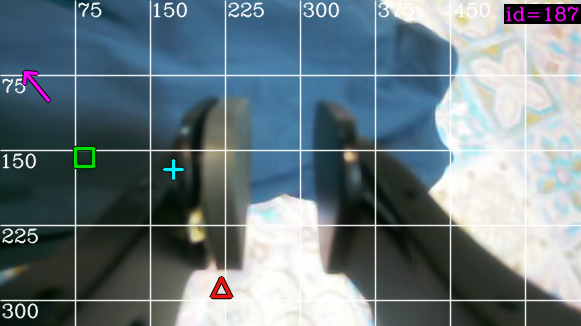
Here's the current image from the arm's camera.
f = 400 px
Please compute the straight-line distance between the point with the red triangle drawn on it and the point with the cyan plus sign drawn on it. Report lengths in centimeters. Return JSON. {"estimate_cm": 16.9}
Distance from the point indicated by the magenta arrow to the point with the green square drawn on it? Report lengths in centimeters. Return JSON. {"estimate_cm": 6.2}
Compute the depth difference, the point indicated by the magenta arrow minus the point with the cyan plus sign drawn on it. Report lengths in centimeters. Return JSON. {"estimate_cm": 14.3}
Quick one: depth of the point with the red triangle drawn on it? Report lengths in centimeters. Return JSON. {"estimate_cm": 24.2}
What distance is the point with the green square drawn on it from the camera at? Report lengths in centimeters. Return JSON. {"estimate_cm": 23.5}
